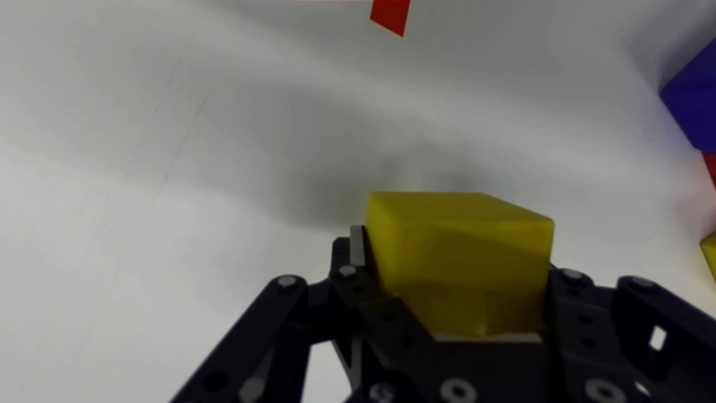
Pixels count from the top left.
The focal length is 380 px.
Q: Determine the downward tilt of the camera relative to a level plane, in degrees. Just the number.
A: 77
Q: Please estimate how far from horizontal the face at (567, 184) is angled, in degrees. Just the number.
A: 0
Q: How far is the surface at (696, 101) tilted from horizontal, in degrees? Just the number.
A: 88
